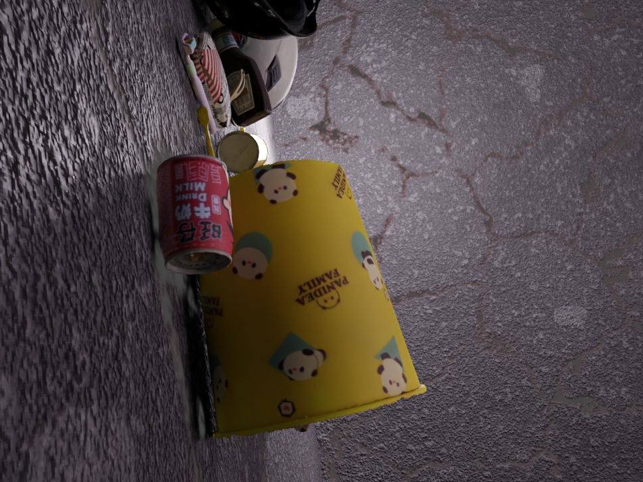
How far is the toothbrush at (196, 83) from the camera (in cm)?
85.2
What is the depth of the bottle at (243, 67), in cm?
110.7
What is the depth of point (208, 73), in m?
0.873
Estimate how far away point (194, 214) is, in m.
0.522
